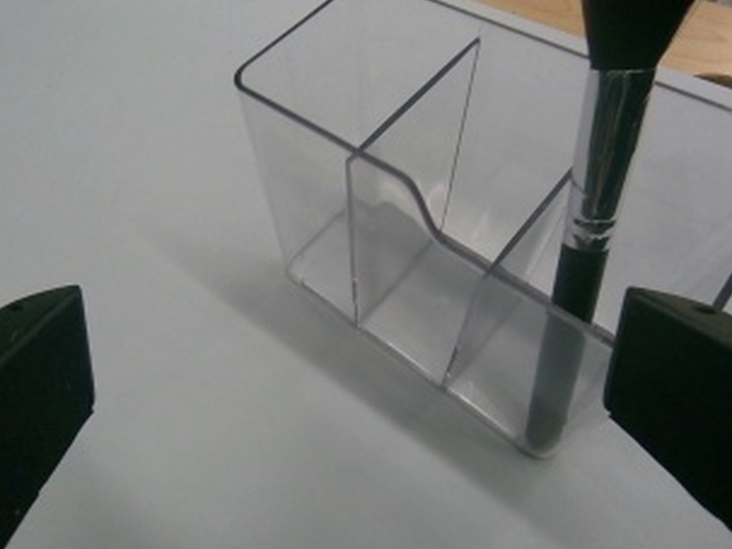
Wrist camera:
To grab the shiny metal ferrule, should the gripper move toward the left or right side of the image? -> right
Suppose the image is cut in two down the middle and only the right piece is saved. Is the shiny metal ferrule in the saved piece? -> yes
